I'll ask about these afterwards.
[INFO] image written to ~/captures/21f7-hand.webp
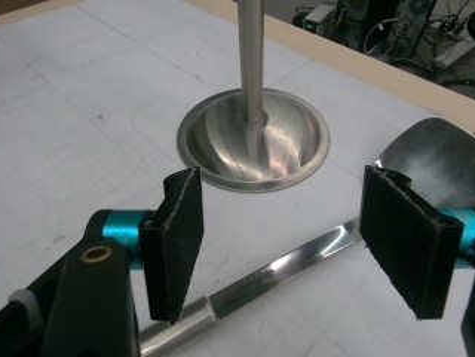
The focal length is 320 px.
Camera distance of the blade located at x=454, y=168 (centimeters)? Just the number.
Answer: 24.5
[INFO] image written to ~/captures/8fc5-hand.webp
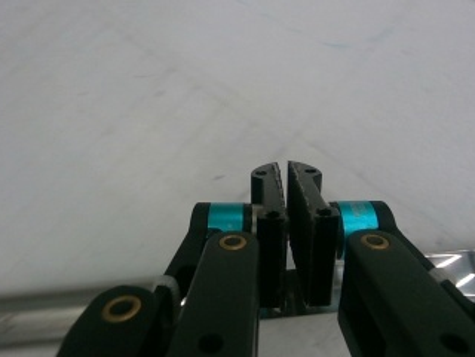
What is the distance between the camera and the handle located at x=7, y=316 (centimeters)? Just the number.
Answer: 12.4
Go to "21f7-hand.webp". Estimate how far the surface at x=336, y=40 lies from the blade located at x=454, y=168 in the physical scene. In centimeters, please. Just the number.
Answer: 160.0
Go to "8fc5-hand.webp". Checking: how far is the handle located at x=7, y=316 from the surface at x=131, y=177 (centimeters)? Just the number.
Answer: 7.1
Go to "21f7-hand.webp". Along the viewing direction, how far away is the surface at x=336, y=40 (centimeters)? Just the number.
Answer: 164.2
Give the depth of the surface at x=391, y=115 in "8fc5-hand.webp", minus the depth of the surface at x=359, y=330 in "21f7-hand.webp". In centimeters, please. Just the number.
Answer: -4.7
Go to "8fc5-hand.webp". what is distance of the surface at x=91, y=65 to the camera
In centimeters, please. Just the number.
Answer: 18.7
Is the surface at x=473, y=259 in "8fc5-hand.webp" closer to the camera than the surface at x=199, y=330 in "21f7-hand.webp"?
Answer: yep
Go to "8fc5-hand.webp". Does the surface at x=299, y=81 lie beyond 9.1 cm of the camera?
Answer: yep
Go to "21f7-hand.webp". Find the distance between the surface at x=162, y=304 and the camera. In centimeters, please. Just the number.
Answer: 7.2
